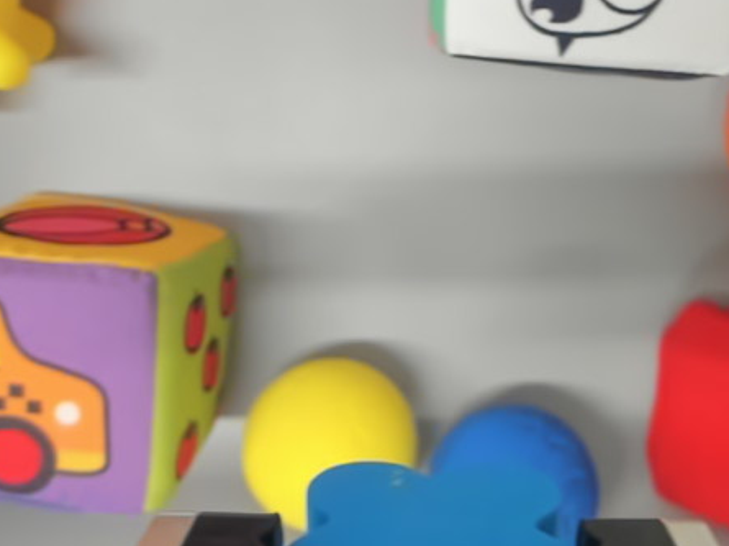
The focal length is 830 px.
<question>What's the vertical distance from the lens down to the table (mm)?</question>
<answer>302</answer>
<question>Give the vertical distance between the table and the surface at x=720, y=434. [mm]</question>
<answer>29</answer>
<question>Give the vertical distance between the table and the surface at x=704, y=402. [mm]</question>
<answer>23</answer>
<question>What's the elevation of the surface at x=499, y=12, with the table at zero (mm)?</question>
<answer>79</answer>
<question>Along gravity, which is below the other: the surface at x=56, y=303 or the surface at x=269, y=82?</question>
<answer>surface at x=269, y=82</answer>
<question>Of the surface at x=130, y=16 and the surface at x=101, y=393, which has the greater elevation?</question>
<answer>surface at x=101, y=393</answer>
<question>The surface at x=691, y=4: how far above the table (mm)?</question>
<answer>79</answer>
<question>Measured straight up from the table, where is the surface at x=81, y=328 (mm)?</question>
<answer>82</answer>
